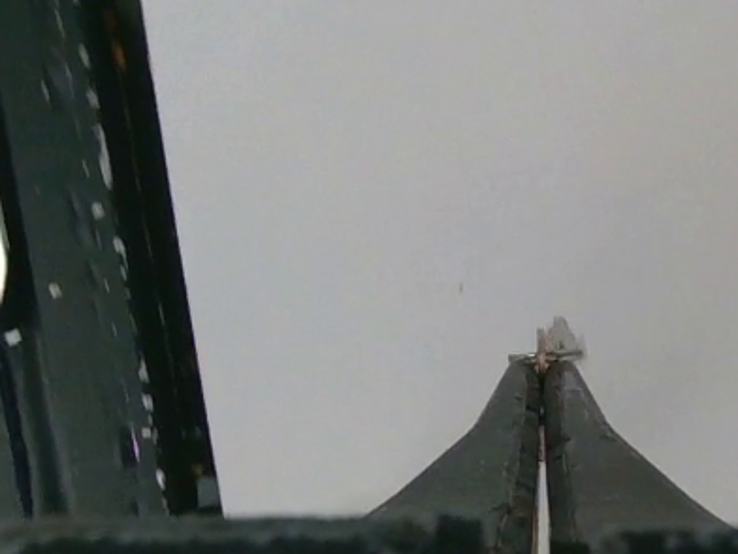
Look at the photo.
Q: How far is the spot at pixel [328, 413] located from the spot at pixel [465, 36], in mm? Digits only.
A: 170
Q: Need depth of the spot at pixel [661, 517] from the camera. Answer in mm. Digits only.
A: 75
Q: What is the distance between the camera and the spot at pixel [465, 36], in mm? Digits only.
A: 341
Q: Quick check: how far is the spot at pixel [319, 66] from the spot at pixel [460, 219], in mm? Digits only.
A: 88
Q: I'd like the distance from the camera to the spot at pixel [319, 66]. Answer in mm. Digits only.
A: 354
